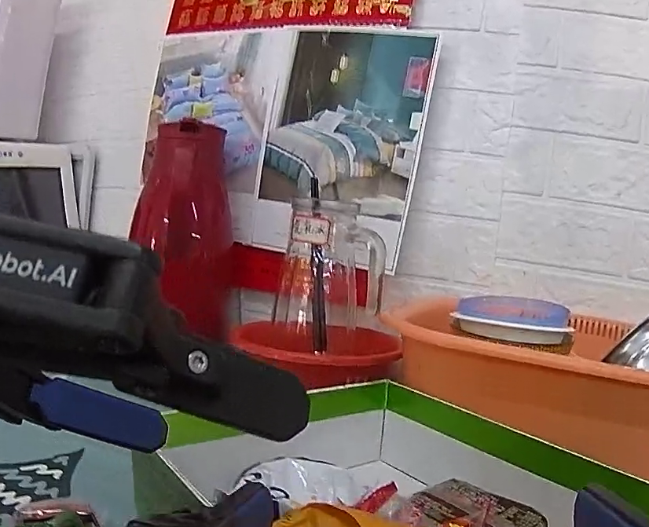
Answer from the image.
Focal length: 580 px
From the camera's point of view, is point [225, 197] more than 90 cm away? -> No
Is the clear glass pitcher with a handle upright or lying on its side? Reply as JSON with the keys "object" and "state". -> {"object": "glass pitcher", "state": "upright"}
How far away does the green-rimmed white box near [502, 433] sit from the point where this was shot? Answer in a sentence. -> In this image, the depth of the green-rimmed white box near [502, 433] is roughly 34.9 cm.
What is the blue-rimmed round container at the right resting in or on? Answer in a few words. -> A large orange plastic basin
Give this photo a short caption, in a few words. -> Robot gripper near a box and household containers
